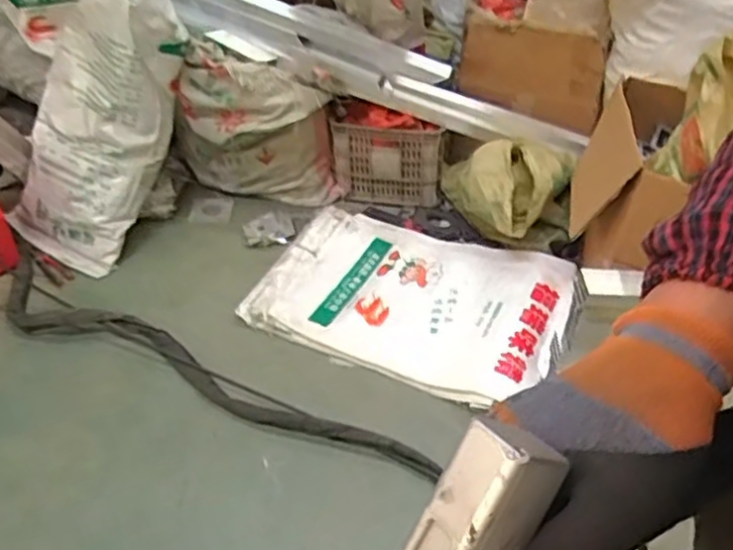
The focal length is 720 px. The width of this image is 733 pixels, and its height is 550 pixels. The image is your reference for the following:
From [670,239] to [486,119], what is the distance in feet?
5.93

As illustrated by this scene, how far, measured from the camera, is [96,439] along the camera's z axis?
1558 millimetres

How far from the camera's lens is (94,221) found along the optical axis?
197.6 cm

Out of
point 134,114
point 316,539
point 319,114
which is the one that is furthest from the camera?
point 319,114

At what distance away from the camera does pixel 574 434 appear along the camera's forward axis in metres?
0.30

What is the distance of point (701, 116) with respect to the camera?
4.640 feet

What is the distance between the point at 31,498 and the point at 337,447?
1.999 feet

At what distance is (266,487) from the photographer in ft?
4.87

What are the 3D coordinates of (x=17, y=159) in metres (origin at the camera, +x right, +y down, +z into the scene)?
(-0.972, -0.322, 2.088)

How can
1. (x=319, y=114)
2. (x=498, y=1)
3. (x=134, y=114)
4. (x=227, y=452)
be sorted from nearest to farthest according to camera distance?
1. (x=227, y=452)
2. (x=134, y=114)
3. (x=319, y=114)
4. (x=498, y=1)

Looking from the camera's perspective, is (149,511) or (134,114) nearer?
(149,511)

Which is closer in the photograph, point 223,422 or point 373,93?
point 223,422

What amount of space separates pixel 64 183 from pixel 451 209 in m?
1.08

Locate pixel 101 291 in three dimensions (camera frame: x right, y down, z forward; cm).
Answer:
(-67.2, 4.4, 187.4)

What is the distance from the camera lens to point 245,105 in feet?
6.60

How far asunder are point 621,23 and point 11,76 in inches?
76.79

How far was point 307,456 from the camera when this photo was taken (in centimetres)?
152.9

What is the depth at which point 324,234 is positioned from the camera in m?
2.03

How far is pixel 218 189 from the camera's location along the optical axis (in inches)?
89.67

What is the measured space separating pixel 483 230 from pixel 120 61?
1.06 m

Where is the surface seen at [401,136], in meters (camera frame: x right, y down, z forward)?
(0.104, -0.406, 2.115)

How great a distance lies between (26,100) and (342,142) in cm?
118.8

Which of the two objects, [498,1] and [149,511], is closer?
[149,511]
